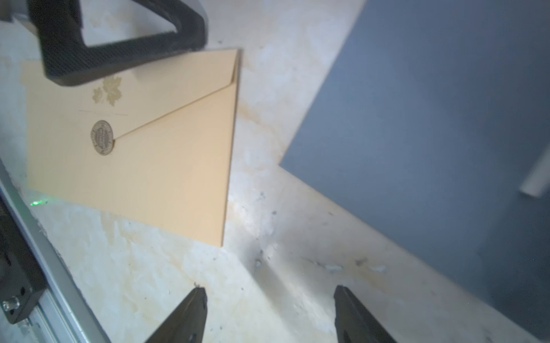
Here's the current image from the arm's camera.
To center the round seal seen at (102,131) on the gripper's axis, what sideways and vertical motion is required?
13.1 centimetres to the left, then 5.4 centimetres up
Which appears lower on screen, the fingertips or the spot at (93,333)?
the spot at (93,333)
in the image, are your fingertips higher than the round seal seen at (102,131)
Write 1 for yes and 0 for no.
0
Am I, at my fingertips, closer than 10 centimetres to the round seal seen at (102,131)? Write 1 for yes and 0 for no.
0
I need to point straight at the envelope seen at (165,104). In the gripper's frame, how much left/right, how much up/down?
7.1 centimetres to the left, then 7.4 centimetres up
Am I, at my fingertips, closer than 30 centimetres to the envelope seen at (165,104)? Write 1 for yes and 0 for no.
1
